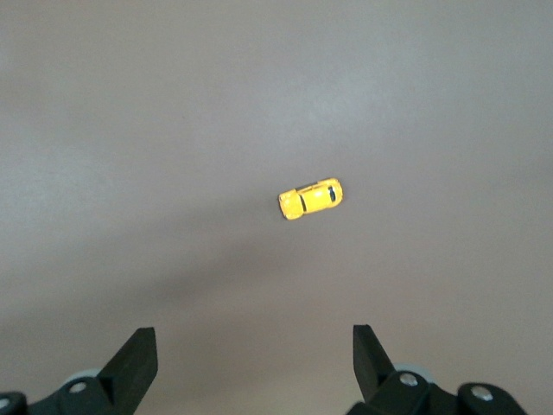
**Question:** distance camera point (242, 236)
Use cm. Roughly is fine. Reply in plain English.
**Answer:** The camera sees point (242, 236) at a depth of 59 centimetres.

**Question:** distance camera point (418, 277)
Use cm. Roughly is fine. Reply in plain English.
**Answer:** The camera sees point (418, 277) at a depth of 60 centimetres.

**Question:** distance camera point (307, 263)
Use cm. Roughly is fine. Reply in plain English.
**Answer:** The camera sees point (307, 263) at a depth of 60 centimetres.

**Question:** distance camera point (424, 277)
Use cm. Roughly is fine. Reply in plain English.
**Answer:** The camera sees point (424, 277) at a depth of 60 centimetres.

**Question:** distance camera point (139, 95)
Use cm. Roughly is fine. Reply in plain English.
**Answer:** The camera sees point (139, 95) at a depth of 56 centimetres.

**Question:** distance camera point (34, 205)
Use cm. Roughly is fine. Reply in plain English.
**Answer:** The camera sees point (34, 205) at a depth of 59 centimetres.

